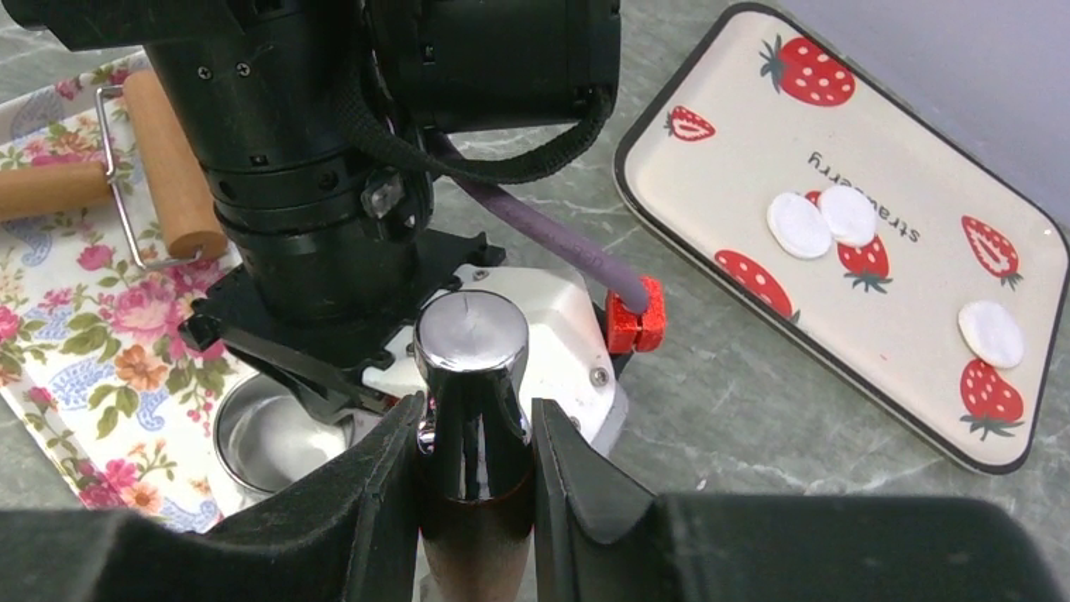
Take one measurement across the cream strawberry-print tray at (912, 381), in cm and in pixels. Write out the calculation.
True span ~ 36.1 cm
Opposite edges: (667, 84), (1046, 372)
Apparent span = sqrt((1046 - 667)**2 + (372 - 84)**2) = 476 px
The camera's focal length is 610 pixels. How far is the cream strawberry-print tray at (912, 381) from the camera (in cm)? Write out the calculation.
Depth = focal length * true span / apparent span = 610 * 36.1 / 476 = 46.3 cm
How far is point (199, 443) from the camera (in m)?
0.300
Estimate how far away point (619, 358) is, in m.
0.186
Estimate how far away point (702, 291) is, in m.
0.414
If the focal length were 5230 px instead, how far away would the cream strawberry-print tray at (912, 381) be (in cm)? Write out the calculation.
Depth = focal length * true span / apparent span = 5230 * 36.1 / 476 = 396.6 cm
